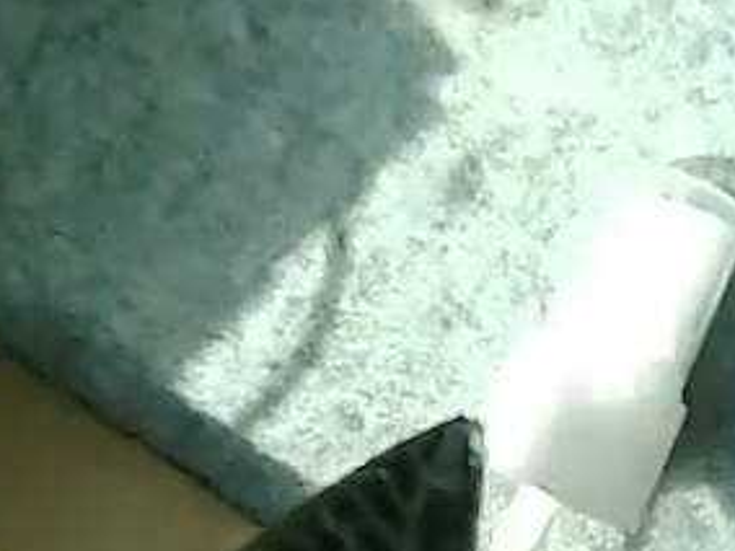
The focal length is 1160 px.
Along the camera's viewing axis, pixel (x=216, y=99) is 6.8 inches out.
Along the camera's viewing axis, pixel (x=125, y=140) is 7.1 inches out.
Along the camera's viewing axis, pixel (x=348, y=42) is 6.4 inches out.
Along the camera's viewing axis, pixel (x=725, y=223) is 5.7 inches out.
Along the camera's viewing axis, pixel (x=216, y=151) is 6.9 inches out.
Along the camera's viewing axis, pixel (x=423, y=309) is 6.5 inches out.
